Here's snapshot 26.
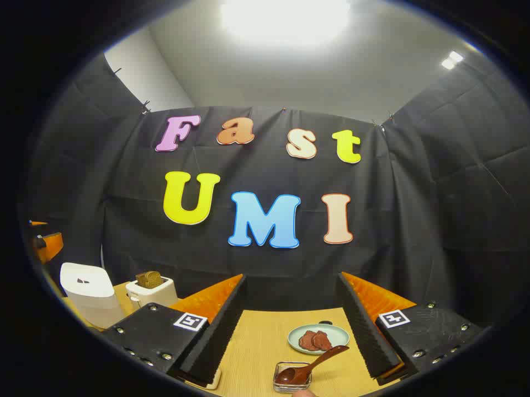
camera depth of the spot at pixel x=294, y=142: 1.136 m
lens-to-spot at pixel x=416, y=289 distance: 0.498 m
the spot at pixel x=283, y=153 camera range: 1.099 m
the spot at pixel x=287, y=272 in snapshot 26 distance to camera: 0.857 m
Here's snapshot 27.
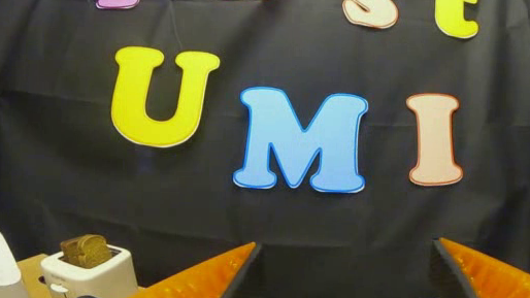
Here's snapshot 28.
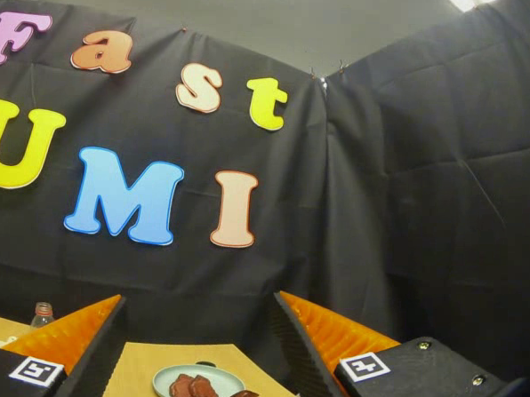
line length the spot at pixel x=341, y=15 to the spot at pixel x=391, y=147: 1.784 m
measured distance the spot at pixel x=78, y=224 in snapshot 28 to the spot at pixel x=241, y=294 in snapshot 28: 0.641 m
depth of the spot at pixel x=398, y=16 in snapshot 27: 1.014 m
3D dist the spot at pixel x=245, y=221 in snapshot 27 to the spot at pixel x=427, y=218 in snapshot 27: 0.528 m
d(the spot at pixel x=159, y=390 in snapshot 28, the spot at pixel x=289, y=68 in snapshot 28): 1.700 m
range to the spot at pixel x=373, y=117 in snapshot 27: 0.959 m
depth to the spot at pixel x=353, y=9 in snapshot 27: 1.023 m
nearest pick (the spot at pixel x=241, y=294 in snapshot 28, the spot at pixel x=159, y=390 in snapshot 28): the spot at pixel x=159, y=390 in snapshot 28
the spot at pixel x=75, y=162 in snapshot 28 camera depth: 0.794 m
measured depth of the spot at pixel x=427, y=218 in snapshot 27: 0.884 m
